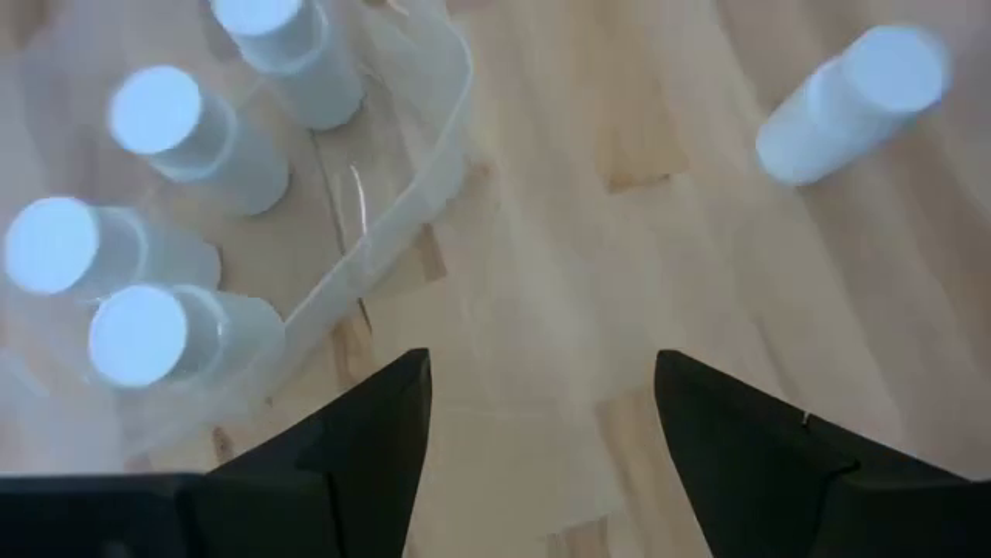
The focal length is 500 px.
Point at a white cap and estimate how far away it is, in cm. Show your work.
Pixel: (166, 118)
Edges: (148, 159), (192, 76)
Size in the image = sqrt((192 - 148)^2 + (159 - 76)^2) = 94 px
Real size ≈ 3.6 cm
Depth = focal length * real size / size in the image = 500 * 3.6 / 94 = 19.1 cm
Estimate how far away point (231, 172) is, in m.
0.21
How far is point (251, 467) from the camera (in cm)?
5.9
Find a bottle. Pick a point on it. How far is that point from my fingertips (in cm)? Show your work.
Where the fingertips would meet: pixel (546, 372), depth ≈ 11.0 cm
Bottle: pixel (875, 86), depth ≈ 19.2 cm
Ahead = object depth - fingertip depth = 19.2 - 11.0 = 8.2 cm
Right of the fingertips ≈ 13.5 cm
Down from the fingertips ≈ -9.6 cm
Straight-line distance = sqrt(ahead^2 + right^2 + down^2) = sqrt(8.2^2 + 13.5^2 + (-9.6)^2) = 18.5 cm
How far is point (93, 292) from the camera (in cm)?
18.8
